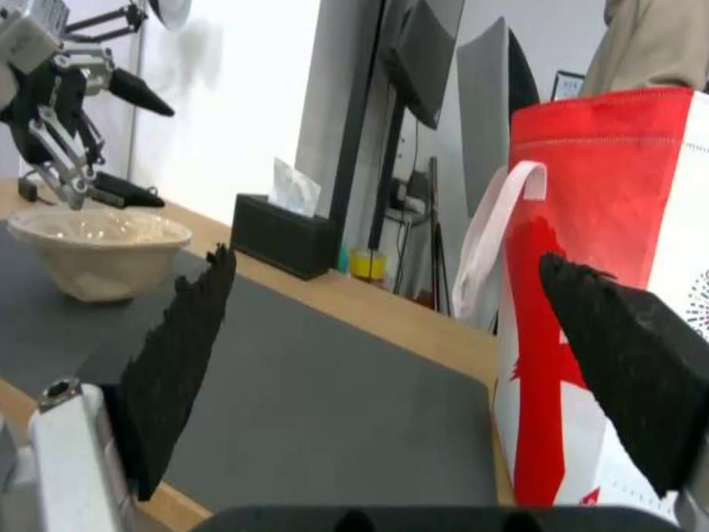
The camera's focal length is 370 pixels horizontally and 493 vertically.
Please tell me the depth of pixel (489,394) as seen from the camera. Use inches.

22.9 in

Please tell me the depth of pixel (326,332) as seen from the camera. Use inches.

23.2 in

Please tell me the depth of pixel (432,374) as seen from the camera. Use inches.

22.9 in

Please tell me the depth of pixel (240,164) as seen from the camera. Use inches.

39.3 in

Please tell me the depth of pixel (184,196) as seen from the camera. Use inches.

42.2 in

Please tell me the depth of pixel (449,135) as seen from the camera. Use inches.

114.2 in

